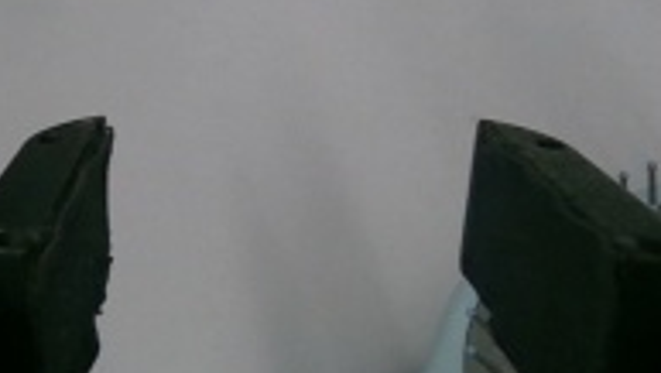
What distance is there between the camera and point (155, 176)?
0.197 metres

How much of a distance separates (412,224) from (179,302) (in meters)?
0.060

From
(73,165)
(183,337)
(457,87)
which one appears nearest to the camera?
(73,165)

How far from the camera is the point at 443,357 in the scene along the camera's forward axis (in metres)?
0.177

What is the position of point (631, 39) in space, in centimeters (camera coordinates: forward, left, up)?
(21.0, -7.9, 4.0)

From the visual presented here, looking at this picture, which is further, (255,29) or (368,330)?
(255,29)

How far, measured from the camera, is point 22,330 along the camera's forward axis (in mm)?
67

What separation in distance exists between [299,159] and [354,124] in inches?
0.69

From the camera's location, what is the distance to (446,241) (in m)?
0.188

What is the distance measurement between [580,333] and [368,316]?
10.3 cm

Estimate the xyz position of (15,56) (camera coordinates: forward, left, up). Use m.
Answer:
(0.214, 0.096, 0.039)

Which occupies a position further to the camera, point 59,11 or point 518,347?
point 59,11

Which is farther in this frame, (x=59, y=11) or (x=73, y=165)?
(x=59, y=11)

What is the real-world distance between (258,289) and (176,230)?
0.026 m

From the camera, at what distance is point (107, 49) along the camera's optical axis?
0.702ft

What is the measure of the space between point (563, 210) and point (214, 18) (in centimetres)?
15.6

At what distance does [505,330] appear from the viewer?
0.098 meters

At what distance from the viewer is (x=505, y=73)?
0.207m

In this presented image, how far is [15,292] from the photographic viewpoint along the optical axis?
6.6cm

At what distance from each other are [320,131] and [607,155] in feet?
0.233

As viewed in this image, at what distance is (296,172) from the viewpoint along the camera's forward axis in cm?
19.6

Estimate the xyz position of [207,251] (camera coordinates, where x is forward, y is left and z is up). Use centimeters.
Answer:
(18.8, 3.2, -1.6)

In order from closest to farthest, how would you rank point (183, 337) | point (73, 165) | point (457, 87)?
point (73, 165)
point (183, 337)
point (457, 87)
